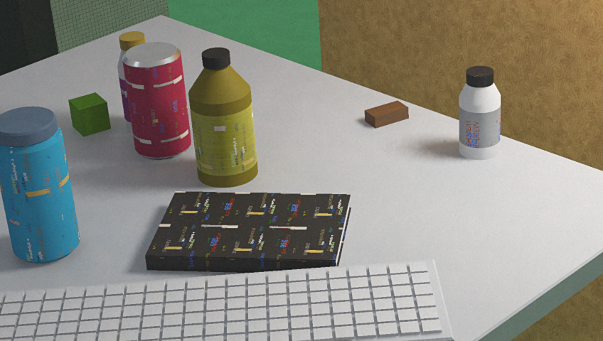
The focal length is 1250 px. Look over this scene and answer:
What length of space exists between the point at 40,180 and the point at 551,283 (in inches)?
19.52

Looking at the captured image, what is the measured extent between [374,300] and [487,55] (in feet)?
2.665

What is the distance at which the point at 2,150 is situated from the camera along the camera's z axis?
119.9 centimetres

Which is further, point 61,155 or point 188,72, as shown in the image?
point 188,72

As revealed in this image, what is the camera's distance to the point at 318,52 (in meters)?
4.052

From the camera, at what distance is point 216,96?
1326 millimetres

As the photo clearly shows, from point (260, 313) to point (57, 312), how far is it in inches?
7.38

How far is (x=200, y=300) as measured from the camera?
115.4 centimetres

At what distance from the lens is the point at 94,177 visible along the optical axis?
1.413 m

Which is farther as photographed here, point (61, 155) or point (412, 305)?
point (61, 155)

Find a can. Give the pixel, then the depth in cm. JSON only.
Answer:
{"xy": [157, 100], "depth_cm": 140.2}

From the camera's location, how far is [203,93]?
1.331 meters

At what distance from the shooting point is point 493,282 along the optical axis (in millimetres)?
1178

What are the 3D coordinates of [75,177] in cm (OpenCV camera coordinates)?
(-25.5, 0.8, 141.6)

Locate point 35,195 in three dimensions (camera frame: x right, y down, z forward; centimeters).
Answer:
(-25.7, 2.4, 121.5)

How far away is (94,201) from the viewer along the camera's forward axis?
4.477ft

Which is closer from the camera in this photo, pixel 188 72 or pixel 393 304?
pixel 393 304

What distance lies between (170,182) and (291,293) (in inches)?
11.48

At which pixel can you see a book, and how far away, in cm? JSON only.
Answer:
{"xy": [249, 231], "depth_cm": 125.4}
